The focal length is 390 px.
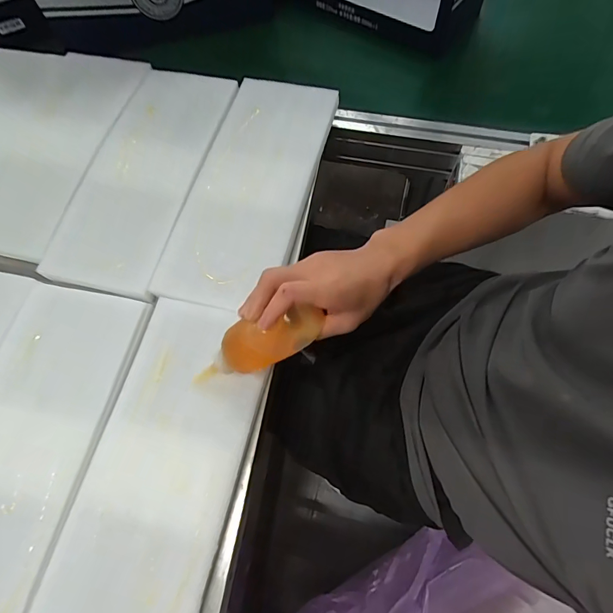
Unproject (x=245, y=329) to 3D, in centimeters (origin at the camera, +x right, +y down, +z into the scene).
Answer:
(-6.1, 2.2, 38.5)

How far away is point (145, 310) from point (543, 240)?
0.477m

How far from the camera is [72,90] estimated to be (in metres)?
0.653

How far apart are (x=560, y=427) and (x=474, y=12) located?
2.603 feet

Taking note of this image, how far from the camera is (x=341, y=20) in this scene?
2.381 ft

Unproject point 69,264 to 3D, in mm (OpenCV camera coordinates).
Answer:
(-313, -56, 512)

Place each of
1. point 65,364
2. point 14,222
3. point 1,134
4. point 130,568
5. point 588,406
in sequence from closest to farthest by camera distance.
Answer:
1. point 588,406
2. point 130,568
3. point 65,364
4. point 1,134
5. point 14,222

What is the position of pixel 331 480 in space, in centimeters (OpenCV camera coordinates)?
(3.5, 25.0, 55.6)

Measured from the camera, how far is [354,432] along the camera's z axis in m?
0.507

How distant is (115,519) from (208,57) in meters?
0.817

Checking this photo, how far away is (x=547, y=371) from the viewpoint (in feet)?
0.944

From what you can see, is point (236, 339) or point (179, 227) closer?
point (236, 339)

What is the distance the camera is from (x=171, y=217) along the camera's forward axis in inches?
20.93

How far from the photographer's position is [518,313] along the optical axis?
374mm

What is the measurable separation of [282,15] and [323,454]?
786 mm

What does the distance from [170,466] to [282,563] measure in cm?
76.8

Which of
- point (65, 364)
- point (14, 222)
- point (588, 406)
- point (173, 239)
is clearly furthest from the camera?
point (14, 222)

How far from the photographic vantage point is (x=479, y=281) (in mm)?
542

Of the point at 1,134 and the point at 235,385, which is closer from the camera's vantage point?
the point at 235,385

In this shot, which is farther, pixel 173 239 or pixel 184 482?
pixel 173 239

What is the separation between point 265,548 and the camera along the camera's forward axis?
37.06 inches

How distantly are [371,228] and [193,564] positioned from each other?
1.253 m

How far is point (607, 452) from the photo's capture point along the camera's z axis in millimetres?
219
